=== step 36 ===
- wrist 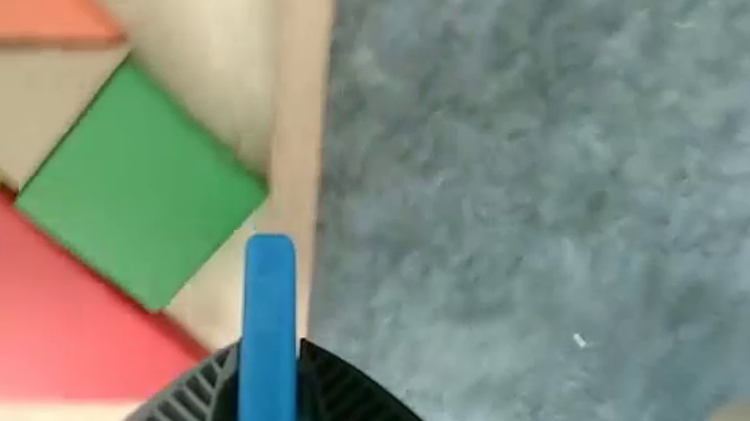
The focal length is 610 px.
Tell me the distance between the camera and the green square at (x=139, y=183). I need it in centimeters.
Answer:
around 11.6 cm
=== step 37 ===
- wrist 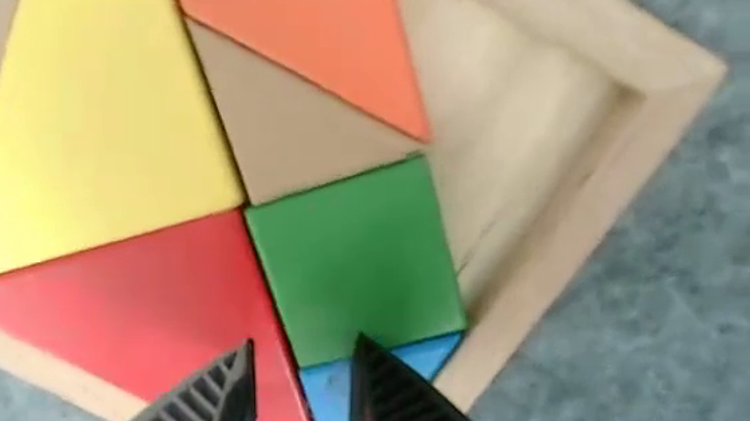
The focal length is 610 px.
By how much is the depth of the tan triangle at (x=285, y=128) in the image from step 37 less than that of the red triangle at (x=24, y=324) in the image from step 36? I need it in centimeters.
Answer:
2.3 cm
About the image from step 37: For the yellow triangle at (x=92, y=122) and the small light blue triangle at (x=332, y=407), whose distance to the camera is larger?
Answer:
the small light blue triangle
